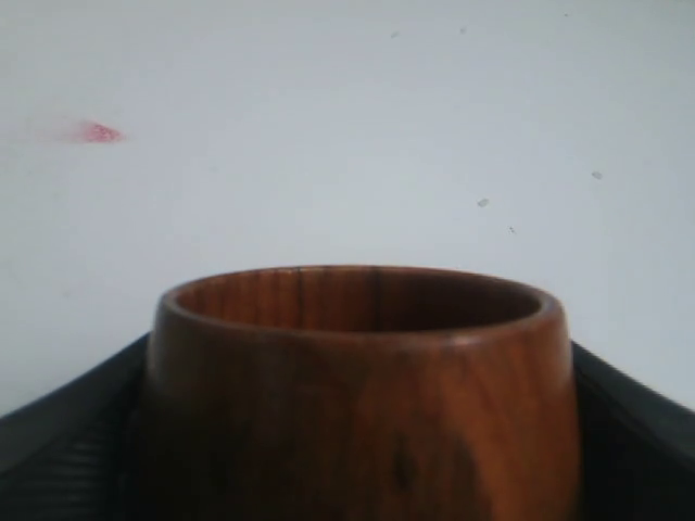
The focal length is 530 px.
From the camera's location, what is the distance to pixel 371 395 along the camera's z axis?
6.7cm

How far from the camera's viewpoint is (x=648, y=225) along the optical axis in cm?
23.3

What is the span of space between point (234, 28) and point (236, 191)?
0.130 metres

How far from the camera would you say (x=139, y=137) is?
22.4 centimetres

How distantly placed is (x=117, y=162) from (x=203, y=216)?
1.77 inches

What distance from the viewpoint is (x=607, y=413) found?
0.083 m

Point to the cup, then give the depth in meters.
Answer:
(358, 380), 0.067 meters

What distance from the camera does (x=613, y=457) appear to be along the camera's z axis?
8.3cm

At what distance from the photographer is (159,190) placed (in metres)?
0.205

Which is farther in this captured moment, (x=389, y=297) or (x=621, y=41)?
(x=621, y=41)

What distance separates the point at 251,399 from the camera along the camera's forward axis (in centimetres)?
7.0

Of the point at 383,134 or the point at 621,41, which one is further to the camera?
the point at 621,41

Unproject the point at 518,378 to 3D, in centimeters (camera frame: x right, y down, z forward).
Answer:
(2.4, 2.0, 7.6)

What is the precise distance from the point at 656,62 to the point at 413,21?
0.156 meters

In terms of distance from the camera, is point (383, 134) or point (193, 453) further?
point (383, 134)

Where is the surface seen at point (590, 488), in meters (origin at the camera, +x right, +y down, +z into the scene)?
(0.040, 0.041, 0.089)

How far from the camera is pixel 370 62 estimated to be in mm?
292
